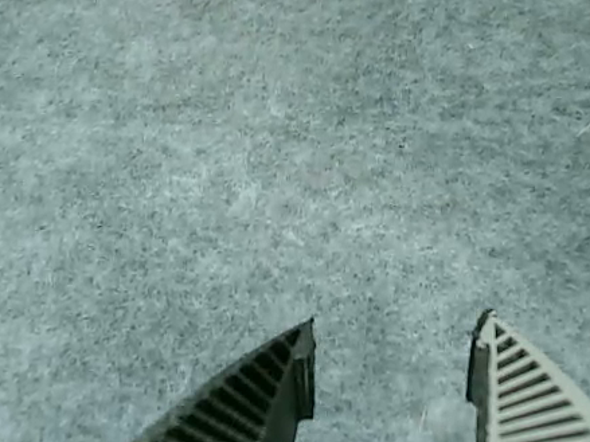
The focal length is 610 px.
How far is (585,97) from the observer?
17.6 centimetres

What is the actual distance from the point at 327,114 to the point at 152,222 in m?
0.066

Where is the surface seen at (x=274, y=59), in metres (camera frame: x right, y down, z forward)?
(-0.007, -0.056, 0.215)

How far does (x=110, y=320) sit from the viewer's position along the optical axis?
0.189m

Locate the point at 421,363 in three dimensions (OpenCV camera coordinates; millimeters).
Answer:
(33, 38, 157)

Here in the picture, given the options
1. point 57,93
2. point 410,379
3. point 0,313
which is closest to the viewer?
point 410,379

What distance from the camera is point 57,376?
0.186m

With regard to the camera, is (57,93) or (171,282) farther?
(57,93)

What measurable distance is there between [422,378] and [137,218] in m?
0.105

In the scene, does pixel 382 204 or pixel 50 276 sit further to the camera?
pixel 50 276

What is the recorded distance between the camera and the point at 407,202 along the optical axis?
17.8 cm

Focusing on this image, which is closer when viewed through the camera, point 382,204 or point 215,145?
point 382,204

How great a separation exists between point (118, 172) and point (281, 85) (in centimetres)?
6.3

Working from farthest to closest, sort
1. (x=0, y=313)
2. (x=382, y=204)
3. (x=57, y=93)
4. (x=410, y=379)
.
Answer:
(x=57, y=93), (x=0, y=313), (x=382, y=204), (x=410, y=379)

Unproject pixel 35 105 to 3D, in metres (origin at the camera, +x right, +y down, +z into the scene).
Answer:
(-0.096, -0.043, 0.238)

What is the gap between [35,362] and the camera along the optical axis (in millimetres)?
190

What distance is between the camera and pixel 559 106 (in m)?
0.177

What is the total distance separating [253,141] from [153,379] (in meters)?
0.081

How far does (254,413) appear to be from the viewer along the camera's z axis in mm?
98

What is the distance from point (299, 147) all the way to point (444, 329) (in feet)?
0.248

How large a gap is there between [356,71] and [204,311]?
92 millimetres

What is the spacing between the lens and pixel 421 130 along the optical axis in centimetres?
18.7

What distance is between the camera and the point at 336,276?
0.174 meters
